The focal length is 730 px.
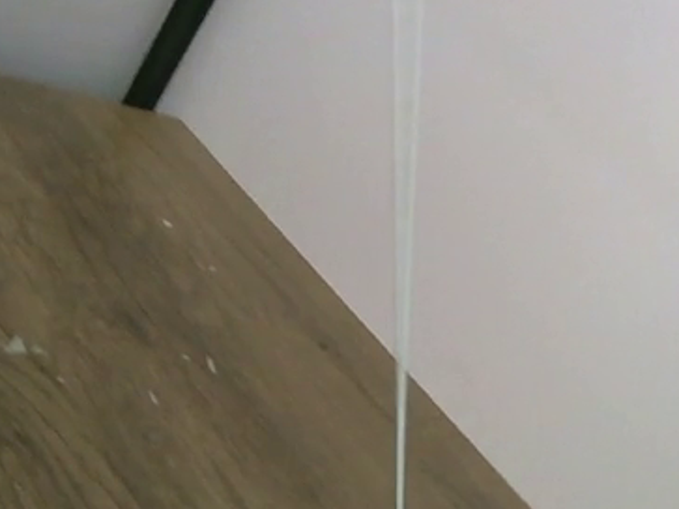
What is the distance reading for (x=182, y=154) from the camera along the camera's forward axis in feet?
2.70

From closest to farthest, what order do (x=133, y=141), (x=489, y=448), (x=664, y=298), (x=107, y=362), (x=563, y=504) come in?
(x=107, y=362)
(x=664, y=298)
(x=563, y=504)
(x=489, y=448)
(x=133, y=141)

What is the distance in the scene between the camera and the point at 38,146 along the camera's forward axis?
0.65m

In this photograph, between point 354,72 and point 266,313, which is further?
point 354,72

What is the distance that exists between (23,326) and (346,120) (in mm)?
407

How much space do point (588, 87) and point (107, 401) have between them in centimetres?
45.2

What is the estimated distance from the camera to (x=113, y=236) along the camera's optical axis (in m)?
0.60

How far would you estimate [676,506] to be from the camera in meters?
0.56

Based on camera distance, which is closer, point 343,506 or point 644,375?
point 343,506

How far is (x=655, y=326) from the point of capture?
1.898ft

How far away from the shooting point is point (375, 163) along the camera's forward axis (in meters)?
0.74

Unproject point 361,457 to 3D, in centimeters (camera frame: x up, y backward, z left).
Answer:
(-15.5, -54.9, -1.8)

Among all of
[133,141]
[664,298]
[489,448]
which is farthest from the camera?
[133,141]

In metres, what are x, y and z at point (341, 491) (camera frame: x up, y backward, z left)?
(-0.166, -0.502, -0.002)

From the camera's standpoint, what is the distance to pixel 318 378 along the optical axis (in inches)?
23.81

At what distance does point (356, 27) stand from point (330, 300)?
27.7 centimetres

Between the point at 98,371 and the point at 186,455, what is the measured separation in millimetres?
78

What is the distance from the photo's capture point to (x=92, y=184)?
0.65 metres

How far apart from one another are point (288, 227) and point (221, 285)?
0.18 m

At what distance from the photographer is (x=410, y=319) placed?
714 mm

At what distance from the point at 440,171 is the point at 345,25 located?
190mm

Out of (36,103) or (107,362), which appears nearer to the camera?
(107,362)

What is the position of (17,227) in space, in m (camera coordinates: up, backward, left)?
(0.019, -0.537, 0.229)
